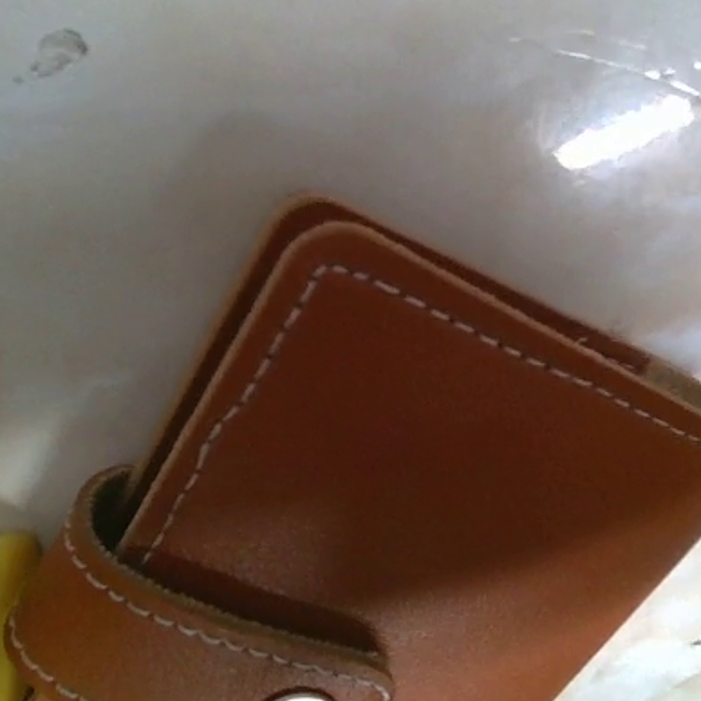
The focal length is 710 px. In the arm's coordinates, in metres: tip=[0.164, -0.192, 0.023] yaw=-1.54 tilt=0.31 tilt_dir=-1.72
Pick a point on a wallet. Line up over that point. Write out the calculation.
Wallet: pixel (447, 495)
Spot straight below the gripper: (404, 578)
Offset right in the picture ≈ 0.003 m
Offset up in the picture ≈ 0.022 m
Picture right, in the arm's axes = (cos(yaw), sin(yaw)) = (cos(-1.54), sin(-1.54)) = (0.031, -1.000)
Picture up, in the arm's axes = (-sin(yaw), cos(yaw)) = (1.000, 0.031)
Move = offset right × picture right + offset up × picture up = 0.003 × (0.031, -1.000) + 0.022 × (1.000, 0.031) = (0.022, -0.002) m
New position = tip + move = (0.164, -0.192) + (0.022, -0.002) = (0.186, -0.194) m
Distance to move = √(0.022² + (-0.002)²) = 0.022 m
Already lined up (within 0.02 m)? 0.022 ≥ 0.02, so no
